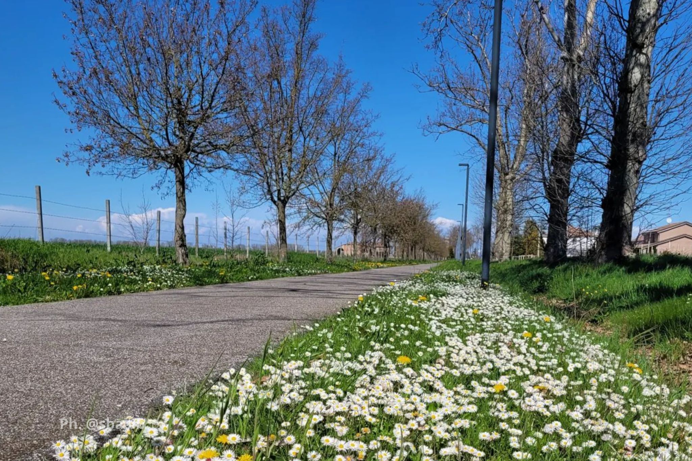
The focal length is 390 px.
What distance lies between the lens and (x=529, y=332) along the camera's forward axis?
159 inches

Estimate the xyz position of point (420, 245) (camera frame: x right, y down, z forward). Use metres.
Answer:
(11.12, 2.26, 58.31)

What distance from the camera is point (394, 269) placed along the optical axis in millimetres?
22531

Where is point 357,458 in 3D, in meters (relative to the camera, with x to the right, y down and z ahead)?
(0.05, 0.97, 1.68)

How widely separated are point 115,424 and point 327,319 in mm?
2918

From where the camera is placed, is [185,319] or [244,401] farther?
[185,319]

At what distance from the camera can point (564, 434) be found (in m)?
1.98

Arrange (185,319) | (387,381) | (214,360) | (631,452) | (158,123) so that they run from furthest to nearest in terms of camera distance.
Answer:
1. (158,123)
2. (185,319)
3. (214,360)
4. (387,381)
5. (631,452)

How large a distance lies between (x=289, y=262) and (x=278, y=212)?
2.40 meters

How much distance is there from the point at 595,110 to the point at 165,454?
30.8 ft

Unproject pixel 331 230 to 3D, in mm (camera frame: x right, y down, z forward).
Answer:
(-872, -21, 23844)

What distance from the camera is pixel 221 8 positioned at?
12047 mm

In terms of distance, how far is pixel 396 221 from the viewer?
120ft

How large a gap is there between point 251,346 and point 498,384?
2.03 metres

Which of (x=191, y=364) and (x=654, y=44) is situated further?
(x=654, y=44)

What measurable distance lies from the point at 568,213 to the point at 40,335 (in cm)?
1000

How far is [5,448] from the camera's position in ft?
5.54

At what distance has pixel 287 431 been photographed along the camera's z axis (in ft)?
6.04

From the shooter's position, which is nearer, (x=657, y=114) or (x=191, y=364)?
(x=191, y=364)

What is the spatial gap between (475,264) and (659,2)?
15371 millimetres

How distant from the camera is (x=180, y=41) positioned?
11.5 metres

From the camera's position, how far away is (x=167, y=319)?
14.3 ft

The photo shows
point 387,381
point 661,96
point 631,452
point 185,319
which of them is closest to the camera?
point 631,452
